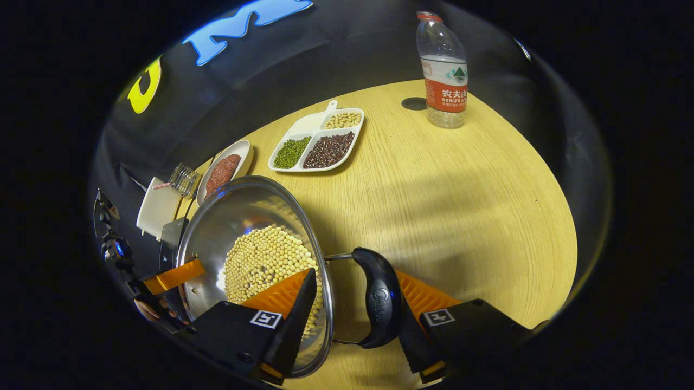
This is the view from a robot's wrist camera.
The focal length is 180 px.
Where along the depth axis is pixel (325, 93), counting from the camera? A rough figure will do. Use a full sentence.
Answer: Relative to the camera, pixel (325, 93) sits at a depth of 15 in.
Could you estimate how far pixel (289, 303) is from the camera? A rough figure will do. Use a full sentence.
Answer: The depth of pixel (289, 303) is 3 in.
How distant is pixel (441, 114) from pixel (365, 127)? A rough figure will do. Use a full sentence.
Answer: In the real scene, pixel (365, 127) and pixel (441, 114) are separated by 5 in, point to point.
What distance separates pixel (365, 127) from the camera? A rough figure will do. Use a full sentence.
Answer: From the viewpoint of this photo, pixel (365, 127) is 11 in away.
